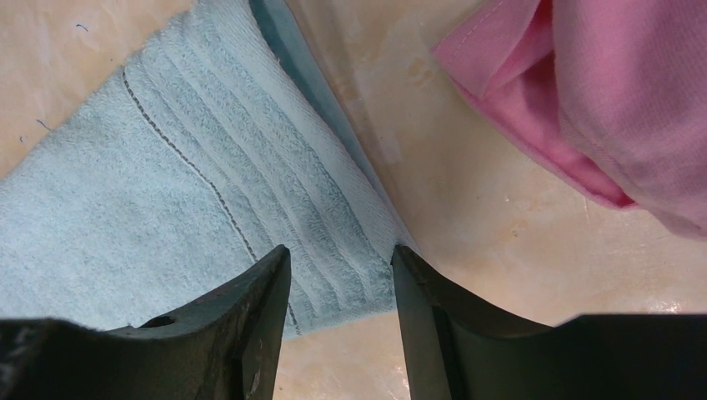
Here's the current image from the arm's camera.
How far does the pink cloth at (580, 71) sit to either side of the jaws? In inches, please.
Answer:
2.2 right
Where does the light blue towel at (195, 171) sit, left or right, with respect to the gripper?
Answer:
left
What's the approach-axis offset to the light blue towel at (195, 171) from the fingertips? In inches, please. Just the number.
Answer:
1.5
